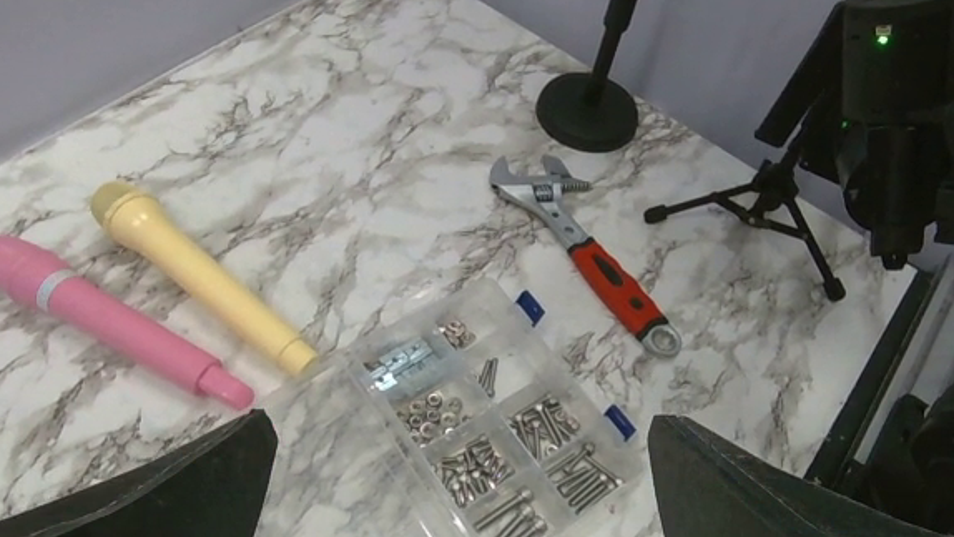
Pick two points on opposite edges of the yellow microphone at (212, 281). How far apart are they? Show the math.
True span ≈ 22.4 cm
Edges: (97, 189), (310, 360)
Span in the image = √((310 - 97)² + (360 - 189)²) = 273 px
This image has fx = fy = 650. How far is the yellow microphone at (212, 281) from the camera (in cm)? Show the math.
Distance from the camera = focal length · true span / span in the image = 650 · 22.4 / 273 = 53.3 cm
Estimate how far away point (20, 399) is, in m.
0.472
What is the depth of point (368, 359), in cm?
51.6
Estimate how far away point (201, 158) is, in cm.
60.4
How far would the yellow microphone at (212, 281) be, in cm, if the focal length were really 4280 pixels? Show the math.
Distance from the camera = focal length · true span / span in the image = 4280 · 22.4 / 273 = 351.2 cm
